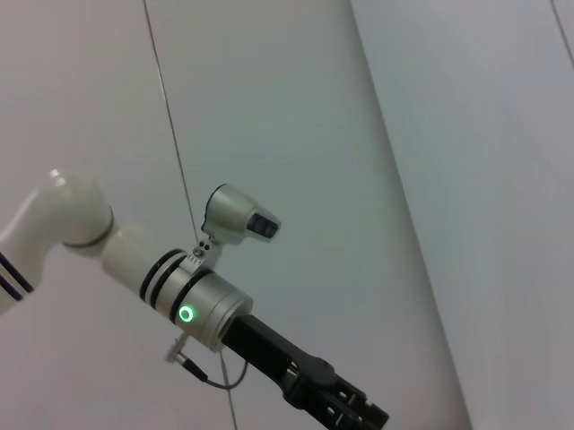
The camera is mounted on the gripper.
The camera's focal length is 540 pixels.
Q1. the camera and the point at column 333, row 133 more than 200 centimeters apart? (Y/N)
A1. N

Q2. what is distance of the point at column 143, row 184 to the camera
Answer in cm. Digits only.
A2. 87.7

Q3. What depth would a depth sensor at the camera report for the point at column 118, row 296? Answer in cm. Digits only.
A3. 84.4

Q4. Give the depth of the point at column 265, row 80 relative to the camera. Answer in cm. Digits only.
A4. 94.6

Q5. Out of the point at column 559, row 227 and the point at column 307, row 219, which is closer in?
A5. point at column 559, row 227

